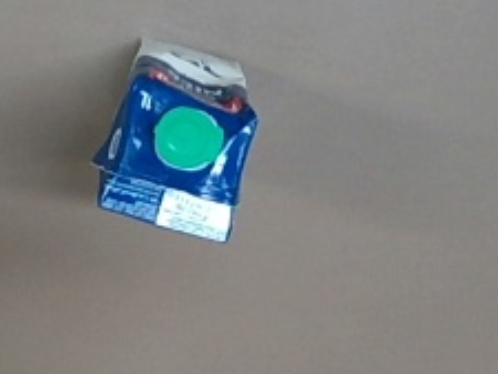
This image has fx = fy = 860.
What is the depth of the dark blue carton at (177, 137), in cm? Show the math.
True size ≈ 7.2 cm
Edges: (115, 121), (246, 156)
Apparent size = sqrt((246 - 115)^2 + (156 - 121)^2) = 136 px
Distance from the camera = focal length * true size / apparent size = 860 * 7.2 / 136 = 45.5 cm
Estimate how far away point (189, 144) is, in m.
0.444
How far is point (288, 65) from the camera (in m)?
0.637
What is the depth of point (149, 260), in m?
0.664
